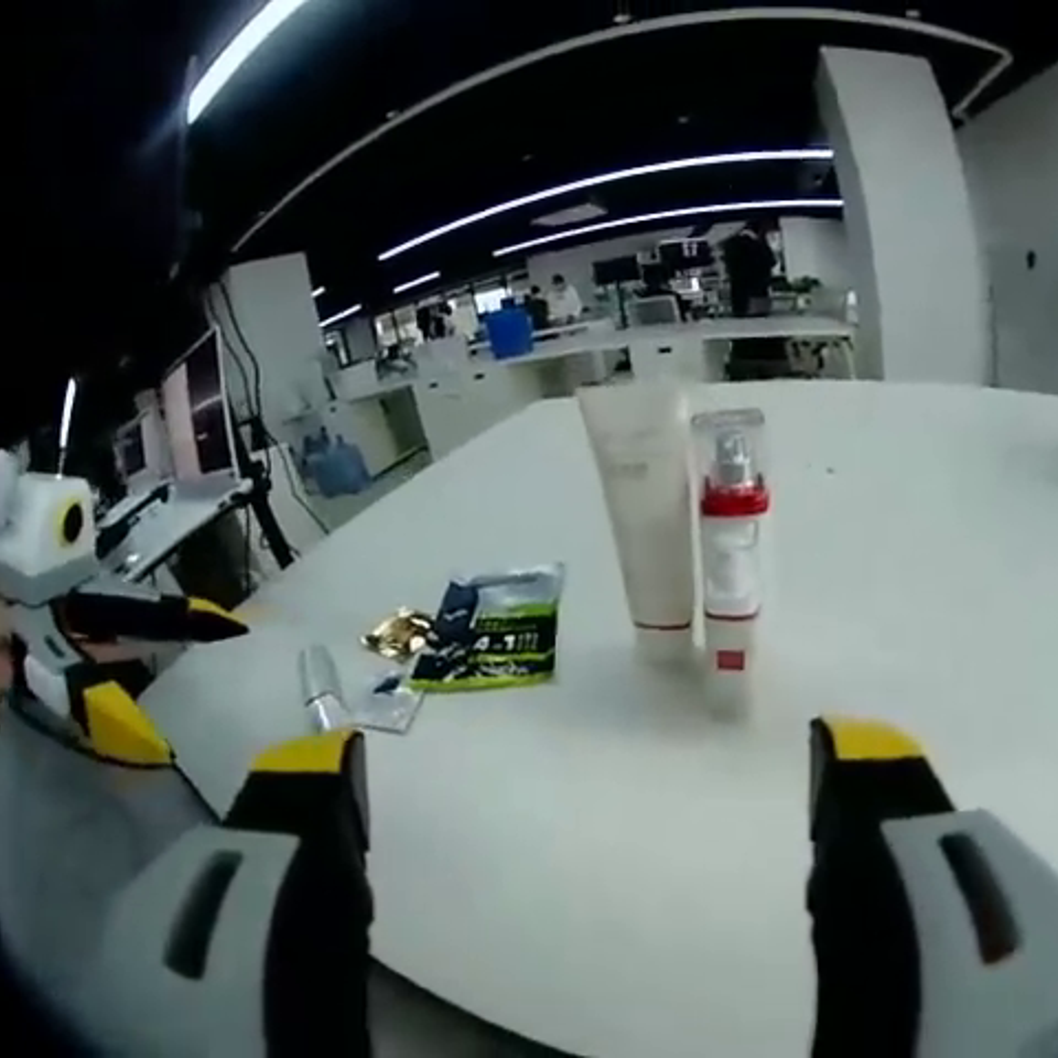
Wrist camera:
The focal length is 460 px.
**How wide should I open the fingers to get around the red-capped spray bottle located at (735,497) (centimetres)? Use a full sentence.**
Edge to edge, the red-capped spray bottle located at (735,497) spans 3.0 cm.

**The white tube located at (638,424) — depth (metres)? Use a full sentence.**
The camera is separated from the white tube located at (638,424) by 0.240 m.

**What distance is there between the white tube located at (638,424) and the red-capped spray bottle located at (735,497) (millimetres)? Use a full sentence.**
The actual distance between the white tube located at (638,424) and the red-capped spray bottle located at (735,497) is close to 63 mm.

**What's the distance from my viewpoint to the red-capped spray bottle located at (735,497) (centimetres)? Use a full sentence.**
Seen from the camera, the red-capped spray bottle located at (735,497) lies at a depth of 22.7 cm.

